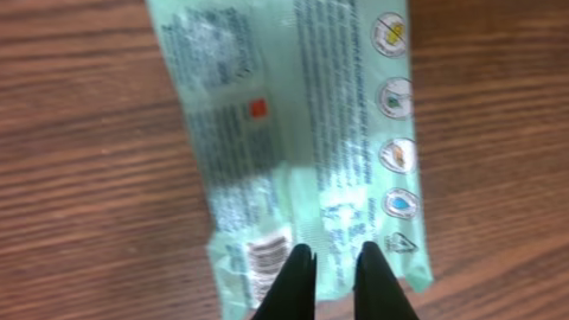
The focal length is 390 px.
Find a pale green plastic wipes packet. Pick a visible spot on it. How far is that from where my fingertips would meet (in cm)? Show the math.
Where the fingertips would meet: pixel (326, 264), depth: about 9.5 cm
Pale green plastic wipes packet: pixel (294, 102), depth: about 11.4 cm
Ahead = object depth - fingertip depth = 11.4 - 9.5 = 1.9 cm
Right of the fingertips: about -1.0 cm
Down from the fingertips: about -4.1 cm
Straight-line distance = sqrt(ahead^2 + right^2 + down^2) = sqrt(1.9^2 + (-1.0)^2 + (-4.1)^2) = 4.6 cm
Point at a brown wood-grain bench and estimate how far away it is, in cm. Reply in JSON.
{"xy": [567, 91], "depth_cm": 15.8}
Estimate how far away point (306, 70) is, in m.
0.111
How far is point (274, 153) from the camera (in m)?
0.118
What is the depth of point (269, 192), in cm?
12.1
